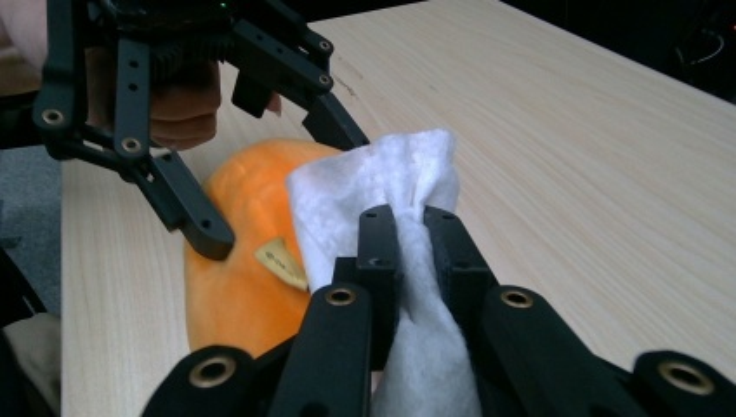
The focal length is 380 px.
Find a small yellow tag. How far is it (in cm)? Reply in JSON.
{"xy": [280, 261], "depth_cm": 9.9}
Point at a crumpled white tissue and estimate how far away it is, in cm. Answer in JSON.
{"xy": [382, 172], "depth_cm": 12.0}
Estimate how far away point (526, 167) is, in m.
0.312
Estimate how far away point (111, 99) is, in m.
0.153
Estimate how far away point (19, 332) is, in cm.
29.4
